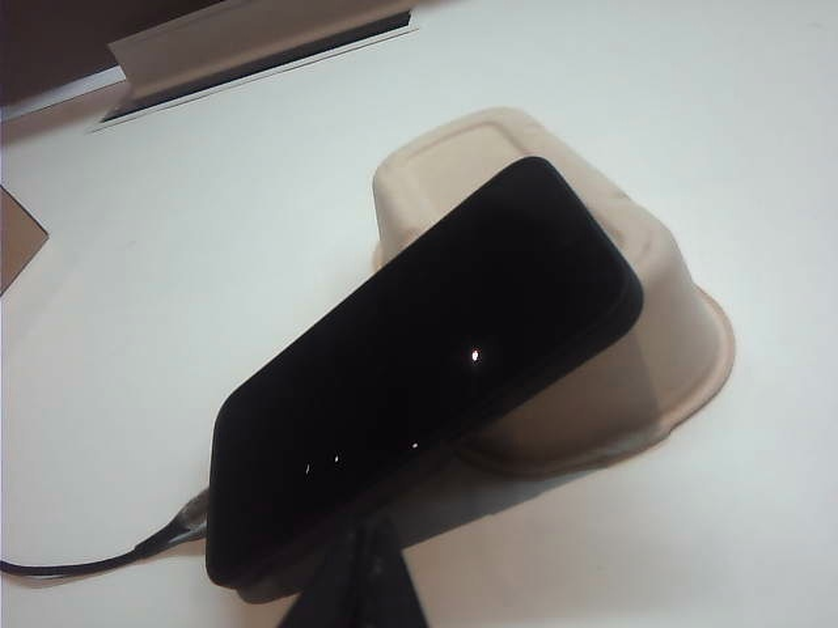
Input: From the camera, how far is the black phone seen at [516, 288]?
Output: 173 millimetres
